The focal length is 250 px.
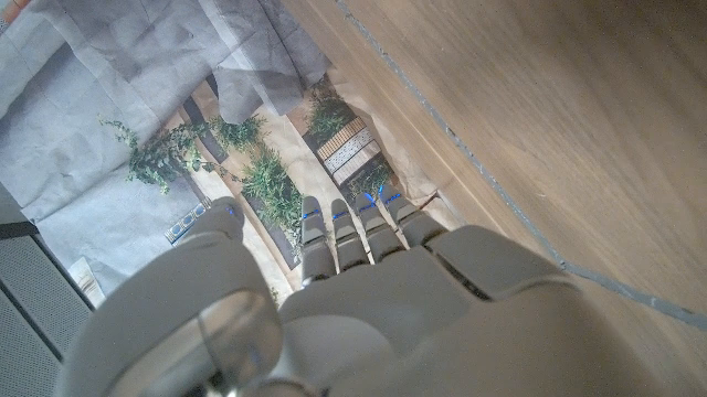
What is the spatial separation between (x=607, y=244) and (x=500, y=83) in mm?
138

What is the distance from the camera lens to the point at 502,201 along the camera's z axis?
29.2 cm

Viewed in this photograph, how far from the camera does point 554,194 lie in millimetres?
196

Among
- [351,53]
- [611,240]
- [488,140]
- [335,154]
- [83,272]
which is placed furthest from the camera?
[83,272]

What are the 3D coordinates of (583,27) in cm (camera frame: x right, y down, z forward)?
(9.5, -6.6, 10.0)

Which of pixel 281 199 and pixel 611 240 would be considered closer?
pixel 611 240

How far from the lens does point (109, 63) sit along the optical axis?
23.88 inches

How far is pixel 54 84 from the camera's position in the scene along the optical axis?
0.62 m

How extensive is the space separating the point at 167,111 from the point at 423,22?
673 mm

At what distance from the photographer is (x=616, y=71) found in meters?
0.10

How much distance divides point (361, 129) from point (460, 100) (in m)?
0.35

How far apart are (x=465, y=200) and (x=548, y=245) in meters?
0.16

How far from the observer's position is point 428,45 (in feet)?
0.65

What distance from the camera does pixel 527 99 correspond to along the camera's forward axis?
0.15 metres

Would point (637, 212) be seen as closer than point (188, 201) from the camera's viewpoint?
Yes

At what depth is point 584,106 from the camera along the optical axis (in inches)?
4.84

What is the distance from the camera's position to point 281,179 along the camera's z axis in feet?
1.85

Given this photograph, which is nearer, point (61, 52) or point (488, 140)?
point (488, 140)

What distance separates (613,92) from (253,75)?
634 millimetres

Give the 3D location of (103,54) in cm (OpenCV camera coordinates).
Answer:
(-59.4, -33.4, 60.1)

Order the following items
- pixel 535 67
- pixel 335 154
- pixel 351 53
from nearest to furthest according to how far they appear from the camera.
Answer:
pixel 535 67 < pixel 351 53 < pixel 335 154

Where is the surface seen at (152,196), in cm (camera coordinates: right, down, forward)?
(-47.0, -1.6, 59.6)
